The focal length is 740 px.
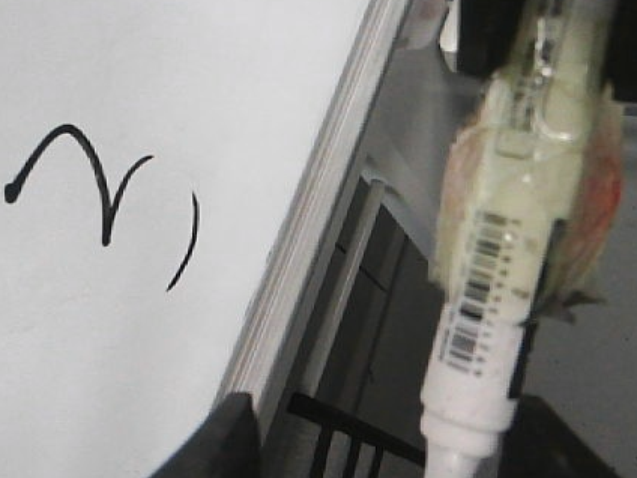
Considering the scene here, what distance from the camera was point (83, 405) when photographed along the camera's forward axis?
27.3 cm

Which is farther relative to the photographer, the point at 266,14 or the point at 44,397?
the point at 266,14

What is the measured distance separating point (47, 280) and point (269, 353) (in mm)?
88

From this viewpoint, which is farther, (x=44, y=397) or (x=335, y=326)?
(x=335, y=326)

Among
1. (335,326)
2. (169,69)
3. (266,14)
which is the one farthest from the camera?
(335,326)

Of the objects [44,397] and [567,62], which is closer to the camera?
[567,62]

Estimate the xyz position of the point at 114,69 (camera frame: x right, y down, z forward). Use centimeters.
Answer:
(-7.5, -6.3, 28.5)

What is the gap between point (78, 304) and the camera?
274 mm

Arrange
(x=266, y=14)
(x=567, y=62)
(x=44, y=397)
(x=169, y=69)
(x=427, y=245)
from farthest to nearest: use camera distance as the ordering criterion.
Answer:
1. (x=427, y=245)
2. (x=266, y=14)
3. (x=169, y=69)
4. (x=44, y=397)
5. (x=567, y=62)

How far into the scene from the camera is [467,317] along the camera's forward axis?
0.105 metres

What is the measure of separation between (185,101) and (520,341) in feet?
0.724

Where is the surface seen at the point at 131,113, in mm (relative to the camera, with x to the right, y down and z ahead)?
(-70, -47, 287)

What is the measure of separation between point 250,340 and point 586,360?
0.867 meters

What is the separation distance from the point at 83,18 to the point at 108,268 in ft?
0.300

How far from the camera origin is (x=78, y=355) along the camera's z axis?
27.3 centimetres

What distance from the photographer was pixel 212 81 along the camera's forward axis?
0.304m

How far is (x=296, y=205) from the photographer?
32.0 cm

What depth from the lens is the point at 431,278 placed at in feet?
0.375

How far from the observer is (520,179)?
101 mm

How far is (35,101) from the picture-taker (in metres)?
0.270

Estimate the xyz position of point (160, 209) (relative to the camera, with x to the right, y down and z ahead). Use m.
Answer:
(-0.060, -0.011, 0.291)

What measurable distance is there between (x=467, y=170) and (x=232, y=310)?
8.20 inches
